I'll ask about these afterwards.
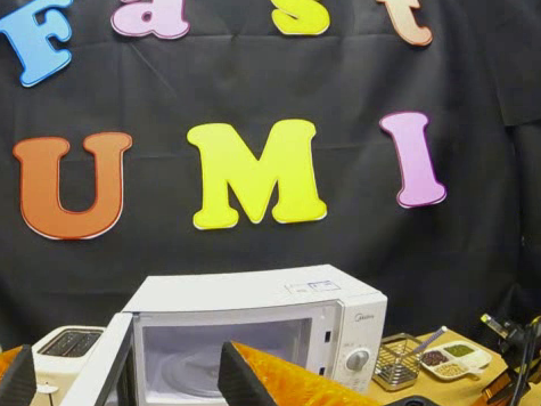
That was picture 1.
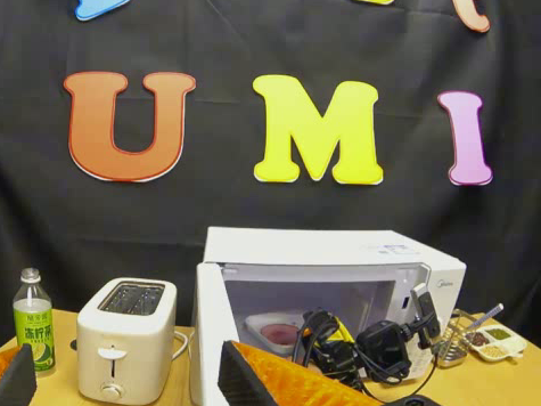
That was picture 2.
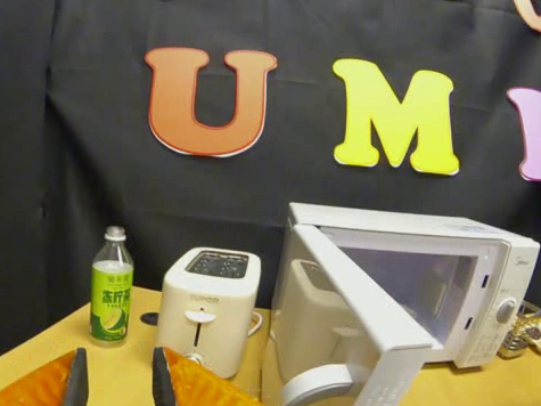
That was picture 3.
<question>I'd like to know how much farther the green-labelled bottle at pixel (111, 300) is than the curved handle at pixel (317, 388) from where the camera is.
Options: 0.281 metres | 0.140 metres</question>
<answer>0.281 metres</answer>
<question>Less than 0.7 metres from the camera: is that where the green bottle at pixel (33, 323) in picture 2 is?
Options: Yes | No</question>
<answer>Yes</answer>
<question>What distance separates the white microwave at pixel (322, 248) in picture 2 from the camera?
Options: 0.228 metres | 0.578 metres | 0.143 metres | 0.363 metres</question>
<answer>0.578 metres</answer>
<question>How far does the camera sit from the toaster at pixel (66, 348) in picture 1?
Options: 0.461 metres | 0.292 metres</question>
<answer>0.461 metres</answer>
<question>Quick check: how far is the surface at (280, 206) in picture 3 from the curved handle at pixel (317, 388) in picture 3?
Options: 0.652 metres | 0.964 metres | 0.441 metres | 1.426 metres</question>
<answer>0.652 metres</answer>
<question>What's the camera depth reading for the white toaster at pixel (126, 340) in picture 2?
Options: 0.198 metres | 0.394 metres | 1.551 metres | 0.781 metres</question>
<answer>0.394 metres</answer>
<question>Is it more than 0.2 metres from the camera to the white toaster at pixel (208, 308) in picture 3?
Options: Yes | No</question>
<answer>Yes</answer>
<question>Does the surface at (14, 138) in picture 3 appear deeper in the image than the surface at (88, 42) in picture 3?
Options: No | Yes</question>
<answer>No</answer>
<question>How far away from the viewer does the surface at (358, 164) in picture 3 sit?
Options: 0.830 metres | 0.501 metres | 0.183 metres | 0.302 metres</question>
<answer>0.830 metres</answer>
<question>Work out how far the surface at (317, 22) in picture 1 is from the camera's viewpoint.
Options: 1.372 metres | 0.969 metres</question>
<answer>0.969 metres</answer>
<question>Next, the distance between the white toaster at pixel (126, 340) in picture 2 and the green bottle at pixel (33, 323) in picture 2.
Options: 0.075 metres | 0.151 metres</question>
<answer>0.151 metres</answer>
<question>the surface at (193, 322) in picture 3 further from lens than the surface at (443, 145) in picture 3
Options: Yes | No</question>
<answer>No</answer>
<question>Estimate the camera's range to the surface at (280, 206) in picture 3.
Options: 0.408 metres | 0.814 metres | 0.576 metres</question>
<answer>0.814 metres</answer>
